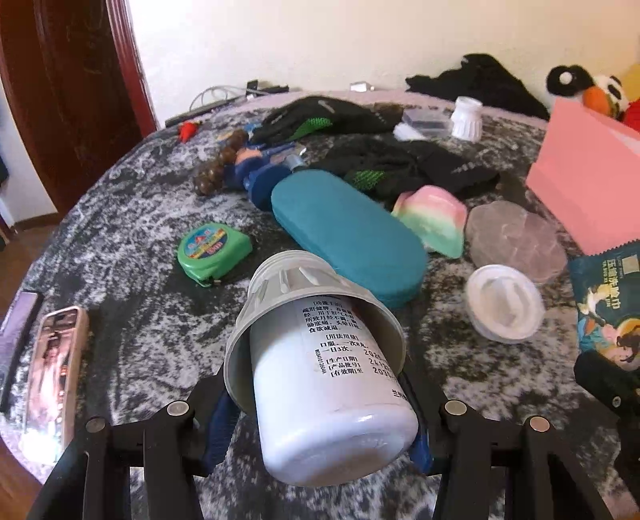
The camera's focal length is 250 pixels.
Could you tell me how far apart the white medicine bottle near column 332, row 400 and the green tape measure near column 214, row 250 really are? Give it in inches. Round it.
7 inches.

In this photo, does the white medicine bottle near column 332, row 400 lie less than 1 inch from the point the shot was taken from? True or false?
False.

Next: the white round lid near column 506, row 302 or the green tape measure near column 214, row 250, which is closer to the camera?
The white round lid.

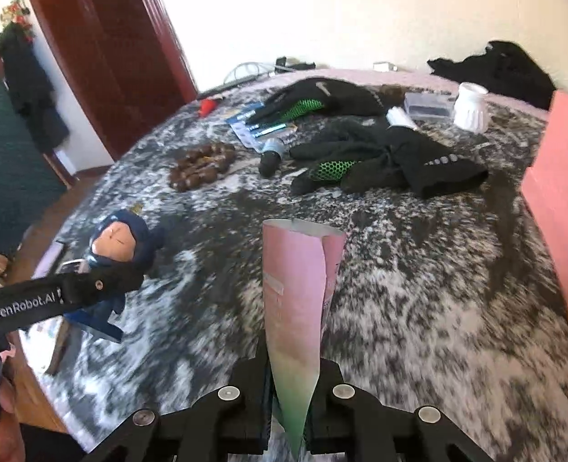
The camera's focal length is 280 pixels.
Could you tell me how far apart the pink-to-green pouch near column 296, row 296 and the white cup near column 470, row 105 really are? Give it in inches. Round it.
15 inches.

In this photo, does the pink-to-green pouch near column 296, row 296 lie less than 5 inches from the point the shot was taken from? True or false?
True.

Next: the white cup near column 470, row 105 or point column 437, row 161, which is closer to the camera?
Point column 437, row 161.

